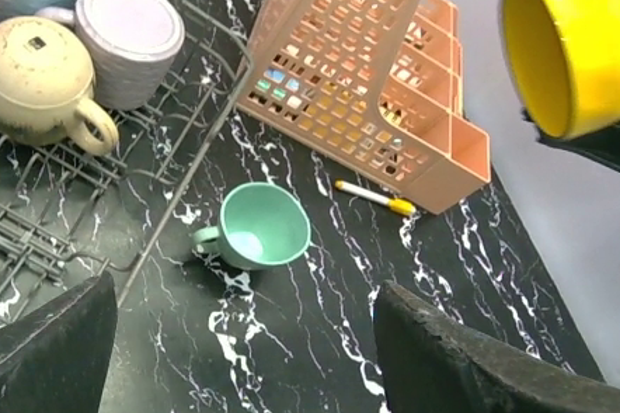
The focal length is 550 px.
Input: Counting the cream mug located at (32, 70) and the pale teal ceramic cup located at (264, 231), how many lie further right in the image than the pale teal ceramic cup located at (264, 231): none or one?
Output: None.
Input: Reading the objects left to right like words in a sentence, does the pale teal ceramic cup located at (264, 231) come before or after the bright yellow cup located at (606, 20)?
Output: Before.
Input: If the robot turns its camera a little to the right, does the cream mug move toward the middle of the view?
Output: No.
Input: A robot ignoring depth compares the image sizes of the bright yellow cup located at (606, 20) and the pale teal ceramic cup located at (264, 231). Would it underestimate or overestimate the true size of the pale teal ceramic cup located at (264, 231) relative to the bright yellow cup located at (606, 20)?
Output: Underestimate.
Input: In the camera view, which side of the bright yellow cup located at (606, 20), right or left, faces away from the gripper?
Output: Right.
Input: In top-left-origin pixel coordinates, would checking whether the y of the pale teal ceramic cup located at (264, 231) exceeds the y of the bright yellow cup located at (606, 20) return true?
Output: Yes.
